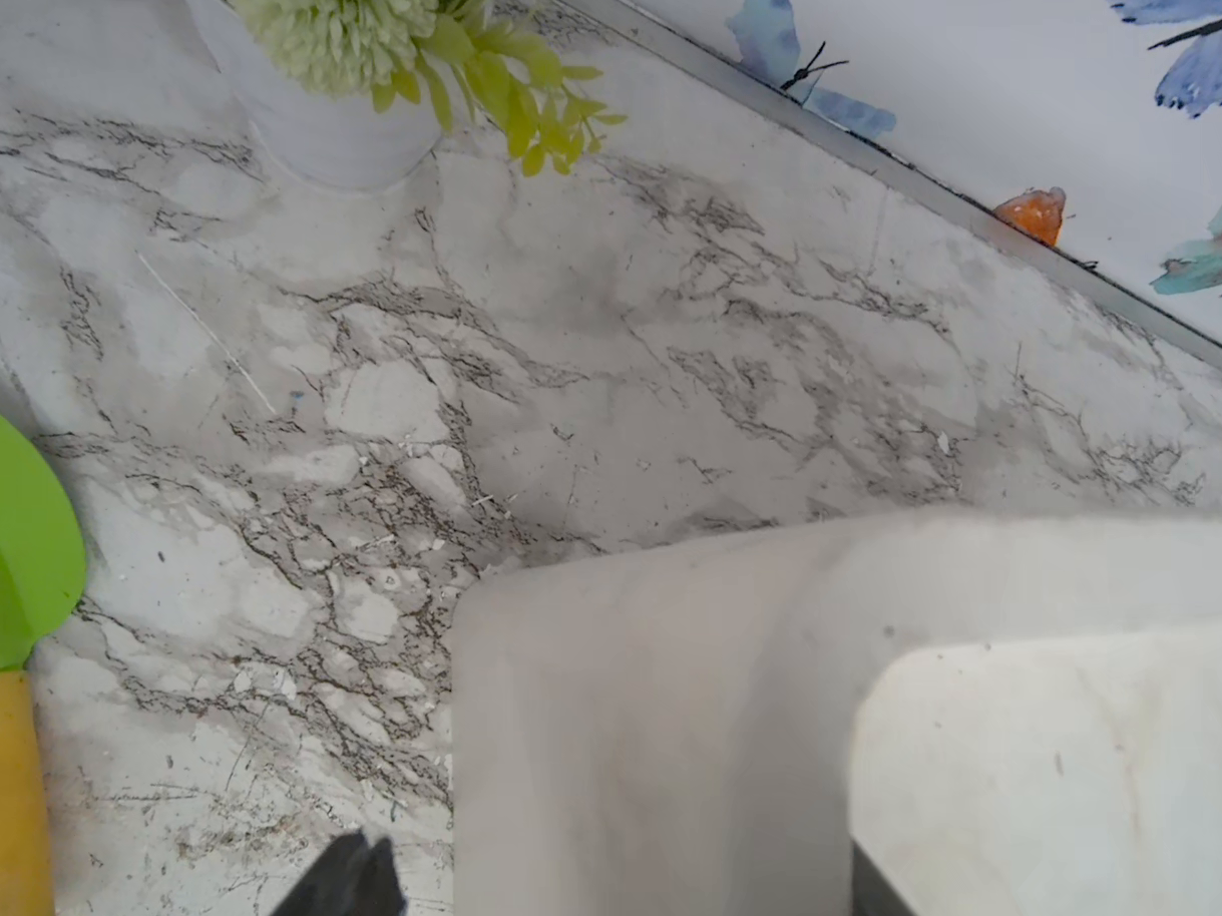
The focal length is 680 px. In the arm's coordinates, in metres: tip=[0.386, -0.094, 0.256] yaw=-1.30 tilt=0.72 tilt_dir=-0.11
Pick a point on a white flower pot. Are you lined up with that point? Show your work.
White flower pot: pixel (351, 147)
Going straight down, the gripper lands at: (415, 689)
Offset right in the image ~ -0.042 m
Offset up in the image ~ 0.220 m
Image right, in the arm's axes = (cos(yaw), sin(yaw)) = (cos(-1.30), sin(-1.30)) = (0.267, -0.964)
Image up, in the arm's axes = (-sin(yaw), cos(yaw)) = (0.964, 0.267)
Move = offset right * image right + offset up * image up = -0.042 * (0.267, -0.964) + 0.220 * (0.964, 0.267) = (0.201, 0.099) m
Goal = tip + move = (0.386, -0.094) + (0.201, 0.099) = (0.587, 0.005) m
Length of the move = sqrt(0.201**2 + 0.099**2) = 0.224 m
Lined up (within 0.02 m)? 0.224 >= 0.02, so no
